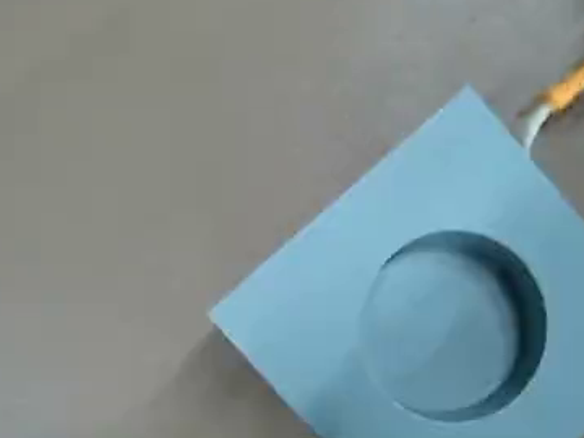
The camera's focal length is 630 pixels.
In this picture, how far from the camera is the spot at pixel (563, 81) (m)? 0.249 m
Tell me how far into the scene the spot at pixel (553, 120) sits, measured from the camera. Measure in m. 0.249 m
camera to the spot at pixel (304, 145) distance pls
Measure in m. 0.246 m
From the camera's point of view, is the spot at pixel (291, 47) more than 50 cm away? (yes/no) no
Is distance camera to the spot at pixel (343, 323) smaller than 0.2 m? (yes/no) yes
